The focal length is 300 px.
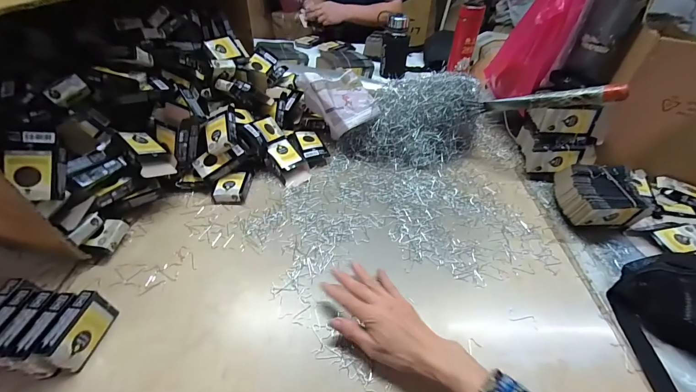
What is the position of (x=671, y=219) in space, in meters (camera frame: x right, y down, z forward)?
(0.595, 0.044, 0.553)

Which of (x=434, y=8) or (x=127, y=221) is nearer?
(x=127, y=221)

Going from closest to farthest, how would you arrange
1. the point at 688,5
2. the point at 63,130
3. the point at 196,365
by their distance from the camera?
the point at 196,365 < the point at 63,130 < the point at 688,5

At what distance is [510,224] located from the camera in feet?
1.765

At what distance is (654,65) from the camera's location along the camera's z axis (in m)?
0.546

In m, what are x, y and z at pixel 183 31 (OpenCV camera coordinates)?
(-0.346, -0.347, 0.636)

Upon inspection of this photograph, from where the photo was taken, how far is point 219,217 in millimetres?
523

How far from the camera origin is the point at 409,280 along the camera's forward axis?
454 mm

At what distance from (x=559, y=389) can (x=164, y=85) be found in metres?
0.733

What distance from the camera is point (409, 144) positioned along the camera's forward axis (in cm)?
62.5

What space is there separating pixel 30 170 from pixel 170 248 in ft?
0.630

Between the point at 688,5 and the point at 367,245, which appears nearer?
the point at 367,245

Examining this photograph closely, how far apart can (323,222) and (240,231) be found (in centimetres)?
14.0

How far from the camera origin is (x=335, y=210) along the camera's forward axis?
54.8cm

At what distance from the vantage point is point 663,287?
0.401 meters

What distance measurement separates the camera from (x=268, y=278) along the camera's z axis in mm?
441

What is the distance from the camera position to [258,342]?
1.243 feet

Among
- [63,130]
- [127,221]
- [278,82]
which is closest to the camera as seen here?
[63,130]

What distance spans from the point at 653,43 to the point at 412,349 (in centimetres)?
67.3

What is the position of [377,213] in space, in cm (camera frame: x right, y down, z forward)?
(5.3, 3.2, 54.4)

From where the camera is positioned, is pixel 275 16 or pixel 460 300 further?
pixel 275 16

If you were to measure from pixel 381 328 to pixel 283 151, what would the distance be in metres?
0.389

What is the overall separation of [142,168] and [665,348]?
0.769 meters
